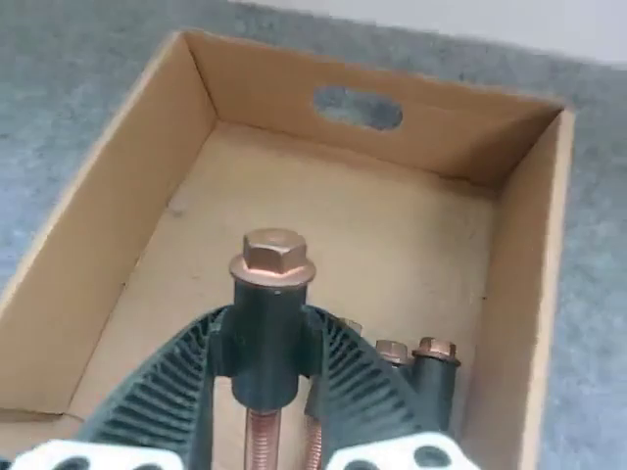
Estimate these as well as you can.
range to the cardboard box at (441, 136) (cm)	23
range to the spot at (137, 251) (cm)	25
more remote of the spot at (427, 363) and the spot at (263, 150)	spot at (263, 150)
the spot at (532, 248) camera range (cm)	18
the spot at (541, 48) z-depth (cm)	29
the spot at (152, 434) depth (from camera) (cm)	8
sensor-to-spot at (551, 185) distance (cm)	18
